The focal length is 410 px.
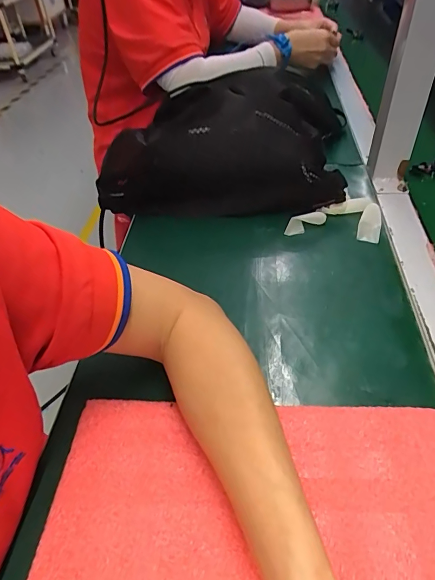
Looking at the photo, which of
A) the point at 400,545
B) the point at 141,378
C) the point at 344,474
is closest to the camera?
the point at 400,545

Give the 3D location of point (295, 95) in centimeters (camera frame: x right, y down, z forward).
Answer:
(11.3, -28.2, 58.5)

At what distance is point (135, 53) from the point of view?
29.21 inches

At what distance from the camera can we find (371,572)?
0.748 feet

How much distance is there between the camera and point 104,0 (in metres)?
0.73

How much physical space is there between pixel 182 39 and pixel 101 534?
2.405 ft

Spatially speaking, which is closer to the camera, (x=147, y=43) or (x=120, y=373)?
(x=120, y=373)

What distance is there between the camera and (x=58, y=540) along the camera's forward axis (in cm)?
24.9

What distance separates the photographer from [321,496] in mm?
257

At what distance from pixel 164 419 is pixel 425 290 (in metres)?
0.27

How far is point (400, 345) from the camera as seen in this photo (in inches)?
13.48

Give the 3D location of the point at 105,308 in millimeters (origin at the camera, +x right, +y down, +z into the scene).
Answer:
(-72, 12, 263)

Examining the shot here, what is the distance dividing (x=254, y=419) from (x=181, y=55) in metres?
0.69

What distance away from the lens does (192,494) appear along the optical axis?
26.3 cm

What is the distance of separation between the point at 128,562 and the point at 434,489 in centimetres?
19.1

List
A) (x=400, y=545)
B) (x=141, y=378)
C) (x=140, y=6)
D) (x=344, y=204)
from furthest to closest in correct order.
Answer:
1. (x=140, y=6)
2. (x=344, y=204)
3. (x=141, y=378)
4. (x=400, y=545)

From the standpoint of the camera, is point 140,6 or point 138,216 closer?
point 138,216

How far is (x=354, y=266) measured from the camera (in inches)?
16.61

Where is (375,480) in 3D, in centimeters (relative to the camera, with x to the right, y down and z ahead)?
(10.1, 12.2, 26.1)

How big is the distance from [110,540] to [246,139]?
0.43 m

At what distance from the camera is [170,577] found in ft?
0.76

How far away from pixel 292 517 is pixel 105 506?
0.13 m

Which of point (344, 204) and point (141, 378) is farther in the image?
point (344, 204)
